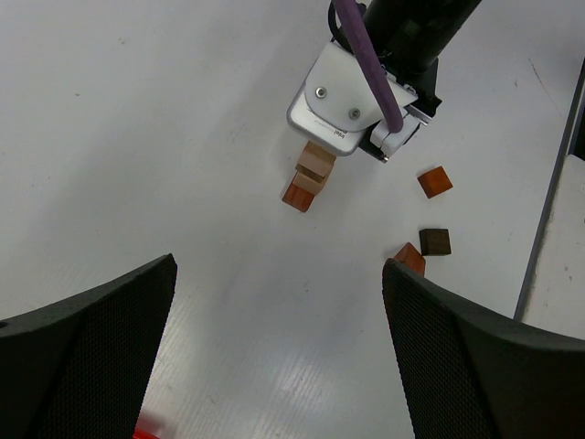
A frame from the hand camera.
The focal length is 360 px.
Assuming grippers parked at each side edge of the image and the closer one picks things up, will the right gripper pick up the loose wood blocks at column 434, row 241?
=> yes
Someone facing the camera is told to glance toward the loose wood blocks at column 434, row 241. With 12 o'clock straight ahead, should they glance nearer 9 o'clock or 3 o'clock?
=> 9 o'clock
